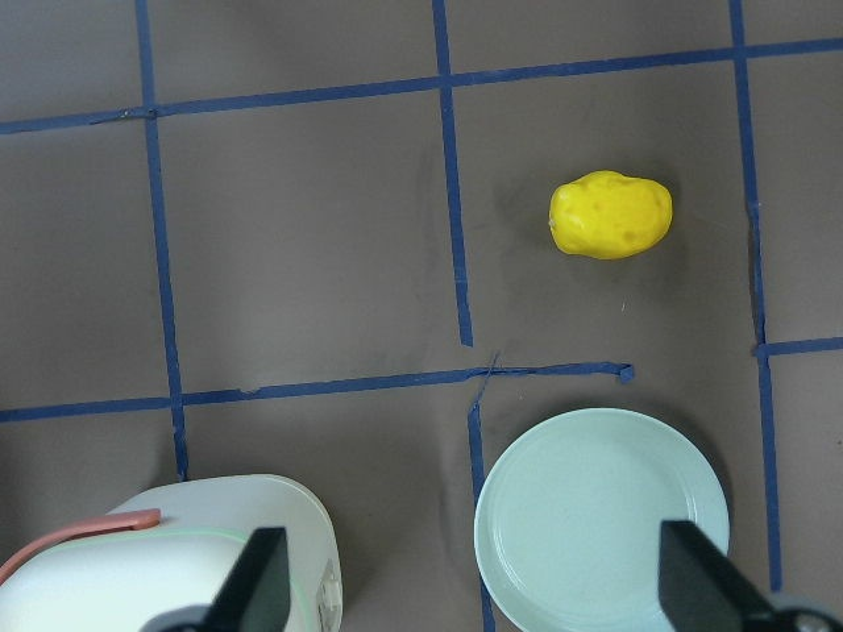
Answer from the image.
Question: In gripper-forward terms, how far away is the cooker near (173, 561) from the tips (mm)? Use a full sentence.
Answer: For the fingertips to be even with the cooker near (173, 561), the arm must advance 163 mm.

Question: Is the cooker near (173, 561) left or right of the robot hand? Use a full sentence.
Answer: Relative to my fingers, the cooker near (173, 561) is on my left.

